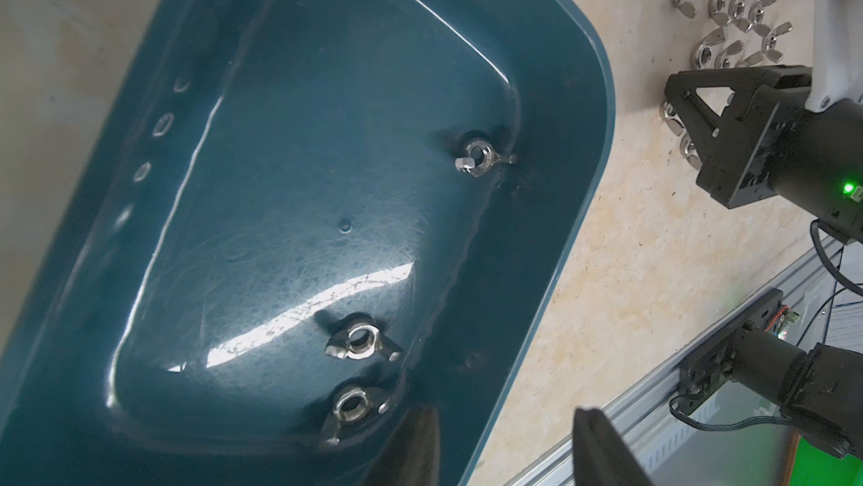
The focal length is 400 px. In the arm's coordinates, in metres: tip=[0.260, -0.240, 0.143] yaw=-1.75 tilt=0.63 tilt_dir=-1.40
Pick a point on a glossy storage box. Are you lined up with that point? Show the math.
Glossy storage box: pixel (343, 92)
Where the gripper would land if lowered straight down: (347, 241)
Gap right in the picture ≈ 0.004 m
Gap up in the picture ≈ 0.067 m
Picture right, in the arm's axes = (cos(yaw), sin(yaw)) = (cos(-1.75), sin(-1.75)) = (-0.178, -0.984)
Picture up, in the arm's axes = (-sin(yaw), cos(yaw)) = (0.984, -0.178)
Move = gap right × picture right + gap up × picture up = 0.004 × (-0.178, -0.984) + 0.067 × (0.984, -0.178) = (0.065, -0.016) m
Target = tip + move = (0.260, -0.240) + (0.065, -0.016) = (0.325, -0.256) m
Distance to move = √(0.065² + (-0.016)²) = 0.067 m
Lined up (within 0.02 m)? 0.067 ≥ 0.02, so no
